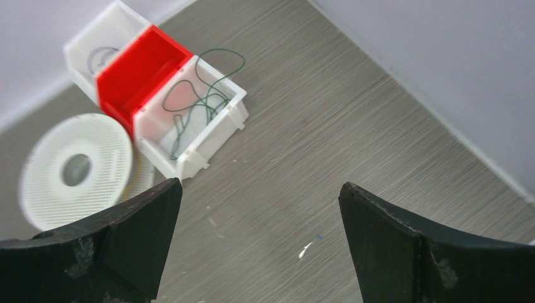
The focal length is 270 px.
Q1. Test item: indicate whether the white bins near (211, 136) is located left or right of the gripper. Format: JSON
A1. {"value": "left"}

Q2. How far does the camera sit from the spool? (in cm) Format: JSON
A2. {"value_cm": 44.8}

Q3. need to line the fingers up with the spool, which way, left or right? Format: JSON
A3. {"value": "left"}

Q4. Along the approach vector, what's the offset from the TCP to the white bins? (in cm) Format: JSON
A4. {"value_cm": 20.7}

